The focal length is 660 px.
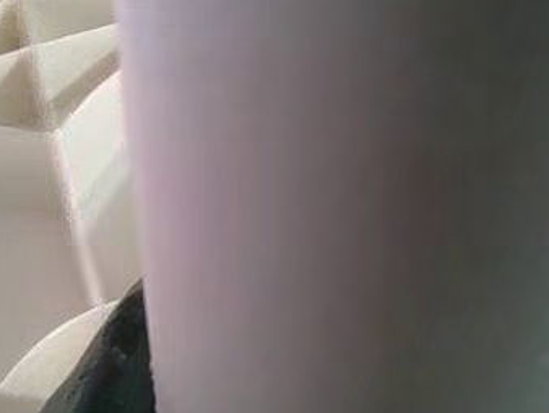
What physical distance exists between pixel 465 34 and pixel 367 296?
0.02 m

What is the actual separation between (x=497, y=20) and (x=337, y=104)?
0.041 feet

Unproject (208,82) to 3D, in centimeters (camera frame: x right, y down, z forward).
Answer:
(-0.5, -1.0, 5.1)

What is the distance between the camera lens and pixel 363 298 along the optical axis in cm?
5.5

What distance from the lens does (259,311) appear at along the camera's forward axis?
5.7 centimetres

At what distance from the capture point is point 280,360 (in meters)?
0.06

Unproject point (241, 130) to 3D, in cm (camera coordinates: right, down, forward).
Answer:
(-0.3, -0.6, 5.1)

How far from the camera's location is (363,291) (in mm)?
54

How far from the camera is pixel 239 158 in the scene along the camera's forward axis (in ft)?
0.17

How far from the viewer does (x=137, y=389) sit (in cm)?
6.3

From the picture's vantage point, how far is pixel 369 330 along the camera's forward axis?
5.6cm

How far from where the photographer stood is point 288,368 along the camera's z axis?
0.190 ft

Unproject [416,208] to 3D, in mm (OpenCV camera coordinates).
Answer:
(11, 0, 51)

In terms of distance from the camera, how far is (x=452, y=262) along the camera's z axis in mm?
52
